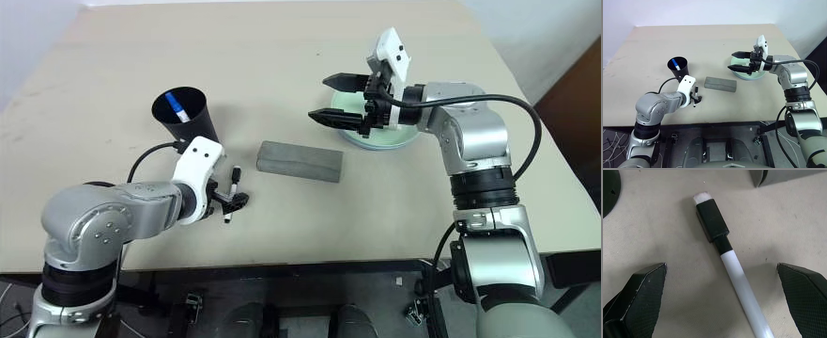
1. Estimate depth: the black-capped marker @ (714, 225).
about 9.8 centimeters
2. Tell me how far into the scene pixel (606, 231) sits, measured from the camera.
about 10.5 centimeters
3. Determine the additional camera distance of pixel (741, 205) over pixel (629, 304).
about 5.6 centimeters
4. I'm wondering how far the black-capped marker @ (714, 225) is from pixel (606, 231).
about 7.3 centimeters
